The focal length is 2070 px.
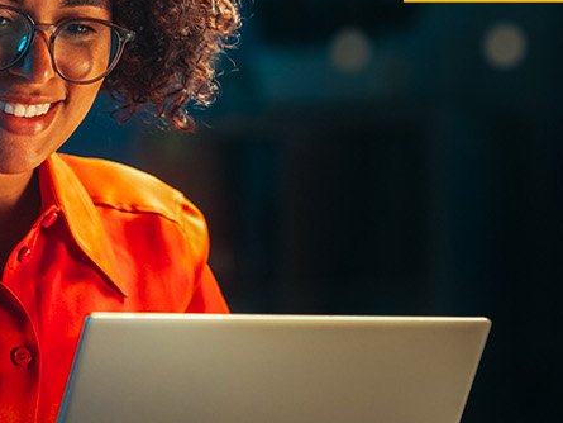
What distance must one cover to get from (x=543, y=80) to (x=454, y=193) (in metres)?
0.22

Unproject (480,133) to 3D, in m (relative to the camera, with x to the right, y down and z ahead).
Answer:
(0.31, -0.12, 3.34)

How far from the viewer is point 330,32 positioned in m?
3.22

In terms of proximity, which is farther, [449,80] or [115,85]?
[449,80]

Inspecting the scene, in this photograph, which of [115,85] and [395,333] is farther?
[115,85]

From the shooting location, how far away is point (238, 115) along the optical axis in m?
3.15

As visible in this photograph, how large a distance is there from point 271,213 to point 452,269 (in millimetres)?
307

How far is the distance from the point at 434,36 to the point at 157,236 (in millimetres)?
816

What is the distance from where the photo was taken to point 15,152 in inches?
97.5

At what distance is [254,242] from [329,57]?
308 mm

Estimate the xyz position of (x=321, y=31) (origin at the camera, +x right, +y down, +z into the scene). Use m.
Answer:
(0.06, -0.28, 3.21)

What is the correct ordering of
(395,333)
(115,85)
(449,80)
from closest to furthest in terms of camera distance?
(395,333), (115,85), (449,80)

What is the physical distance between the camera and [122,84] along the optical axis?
2.79 meters

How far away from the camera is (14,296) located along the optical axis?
7.81ft

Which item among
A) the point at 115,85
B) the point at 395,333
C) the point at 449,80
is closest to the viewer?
the point at 395,333

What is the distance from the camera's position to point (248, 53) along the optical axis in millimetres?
3148

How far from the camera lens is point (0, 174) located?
2.49 metres

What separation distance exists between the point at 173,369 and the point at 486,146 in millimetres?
1787

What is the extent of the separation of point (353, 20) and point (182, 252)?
0.70m

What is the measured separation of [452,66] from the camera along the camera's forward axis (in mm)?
3302

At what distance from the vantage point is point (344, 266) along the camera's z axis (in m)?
3.30

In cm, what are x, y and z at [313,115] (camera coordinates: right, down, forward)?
(5, -15, 326)
